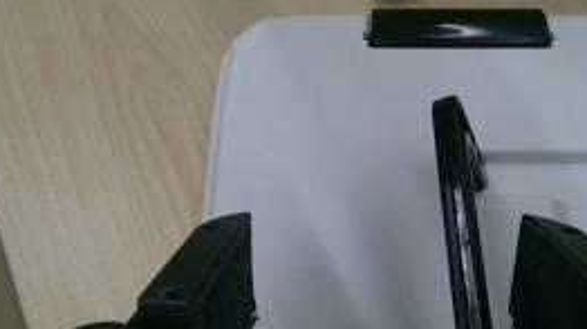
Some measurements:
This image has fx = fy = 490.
Measuring each object's horizontal distance from the right edge of the image, which is closer, the white lid or the black latch?
Answer: The black latch.
Which direction, left or right as seen in the image, should the black latch be nudged to get it closer to the white lid?
Answer: Left.
Scanning the photo from top to bottom, do you reach the black latch after the white lid?
Answer: No.
If fog creeps into the image from the bottom edge, which of the white lid or the black latch is swallowed first?
Answer: The white lid.
